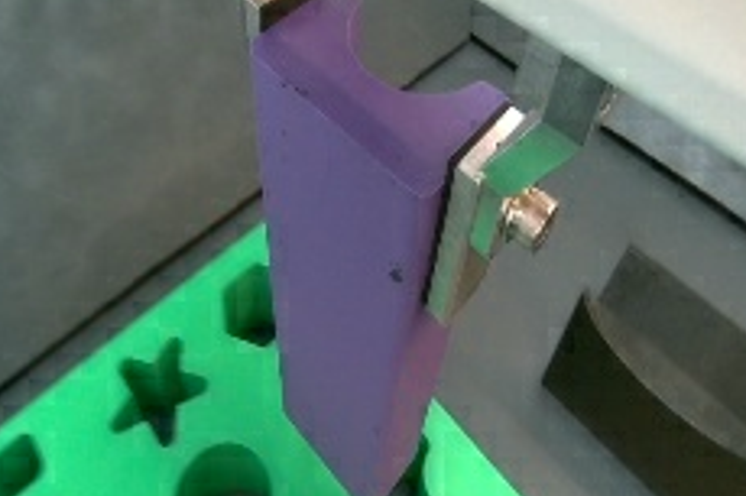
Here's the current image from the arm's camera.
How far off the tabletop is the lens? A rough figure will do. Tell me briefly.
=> The camera is 0.31 m above the tabletop.
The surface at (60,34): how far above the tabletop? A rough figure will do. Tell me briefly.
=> The surface at (60,34) is 0.11 m above the tabletop.
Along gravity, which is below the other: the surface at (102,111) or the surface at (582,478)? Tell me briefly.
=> Of the surface at (102,111) and the surface at (582,478), the surface at (582,478) is lower.
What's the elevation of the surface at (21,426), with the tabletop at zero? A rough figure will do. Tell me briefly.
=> Measured up from the tabletop, the surface at (21,426) is at 0.05 m.
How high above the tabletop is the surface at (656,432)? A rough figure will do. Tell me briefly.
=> Relative to the tabletop, the height of the surface at (656,432) is 0.04 m.
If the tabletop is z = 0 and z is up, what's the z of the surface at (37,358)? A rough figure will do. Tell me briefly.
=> The surface at (37,358) is 0.00 m above the tabletop.
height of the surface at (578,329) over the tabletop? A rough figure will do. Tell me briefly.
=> Relative to the tabletop, the height of the surface at (578,329) is 0.05 m.
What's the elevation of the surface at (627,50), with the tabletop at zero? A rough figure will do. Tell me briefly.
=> The surface at (627,50) is 0.27 m above the tabletop.
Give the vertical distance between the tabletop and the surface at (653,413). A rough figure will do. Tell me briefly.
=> Relative to the tabletop, the height of the surface at (653,413) is 0.05 m.
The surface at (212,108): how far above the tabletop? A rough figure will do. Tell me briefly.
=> The surface at (212,108) is 0.05 m above the tabletop.
